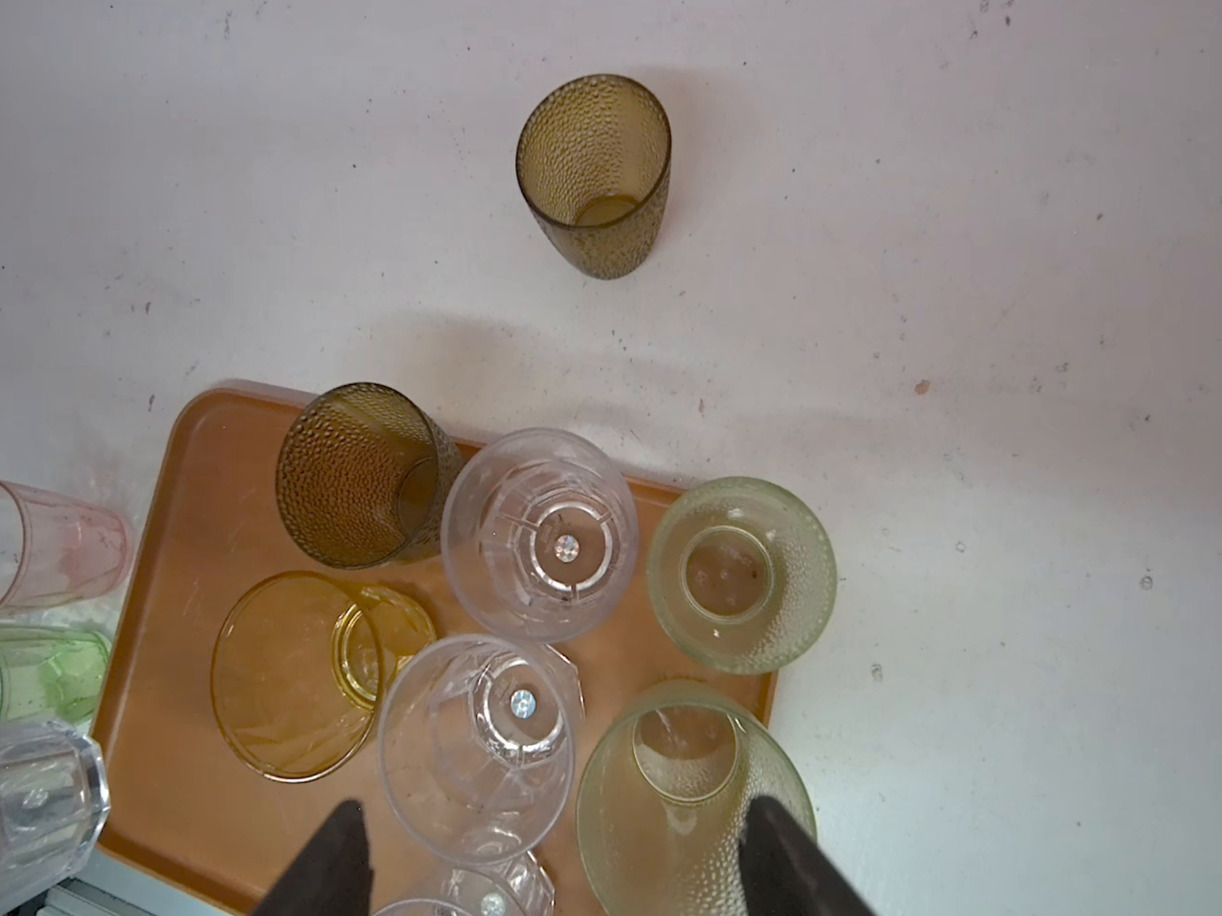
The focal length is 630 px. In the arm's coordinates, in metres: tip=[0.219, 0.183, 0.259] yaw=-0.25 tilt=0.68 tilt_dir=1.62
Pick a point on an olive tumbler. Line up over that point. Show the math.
Olive tumbler: pixel (591, 160)
Spot straight below the gripper: (644, 663)
Error right in the picture ≈ -0.018 m
Error up in the picture ≈ 0.250 m
Picture right, in the arm's axes = (cos(yaw), sin(yaw)) = (cos(-0.25), sin(-0.25)) = (0.969, -0.247)
Picture up, in the arm's axes = (-sin(yaw), cos(yaw)) = (0.247, 0.969)
Move = error right × picture right + error up × picture up = -0.018 × (0.969, -0.247) + 0.250 × (0.247, 0.969) = (0.044, 0.247) m
Goal = tip + move = (0.219, 0.183) + (0.044, 0.247) = (0.263, 0.430) m
Length of the move = √(0.044² + 0.247²) = 0.251 m
Already lined up (within 0.02 m)? 0.251 ≥ 0.02, so no
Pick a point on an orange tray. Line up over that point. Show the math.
Orange tray: pixel (210, 825)
Spot straight below the gripper: (644, 663)
Error right in the picture ≈ -0.255 m
Error up in the picture ≈ -0.092 m
Picture right, in the arm's axes = (cos(yaw), sin(yaw)) = (cos(-0.25), sin(-0.25)) = (0.969, -0.247)
Picture up, in the arm's axes = (-sin(yaw), cos(yaw)) = (0.247, 0.969)
Move = error right × picture right + error up × picture up = -0.255 × (0.969, -0.247) + (-0.092) × (0.247, 0.969) = (-0.270, -0.026) m
Goal = tip + move = (0.219, 0.183) + (-0.270, -0.026) = (-0.051, 0.157) m
Length of the move = √((-0.270)² + (-0.026)²) = 0.271 m
Already lined up (within 0.02 m)? 0.271 ≥ 0.02, so no
